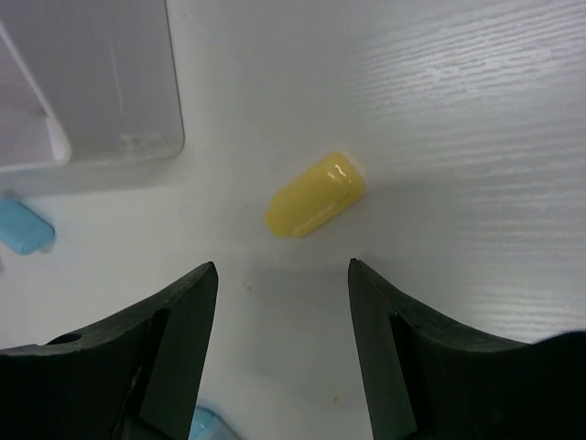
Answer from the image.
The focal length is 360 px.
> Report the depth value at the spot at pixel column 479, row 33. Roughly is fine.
5 inches.
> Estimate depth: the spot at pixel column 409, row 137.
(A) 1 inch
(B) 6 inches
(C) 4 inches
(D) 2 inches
B
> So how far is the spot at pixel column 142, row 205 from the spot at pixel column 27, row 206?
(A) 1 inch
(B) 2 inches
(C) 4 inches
C
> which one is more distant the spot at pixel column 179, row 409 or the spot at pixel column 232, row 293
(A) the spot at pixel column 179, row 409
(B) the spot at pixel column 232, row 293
B
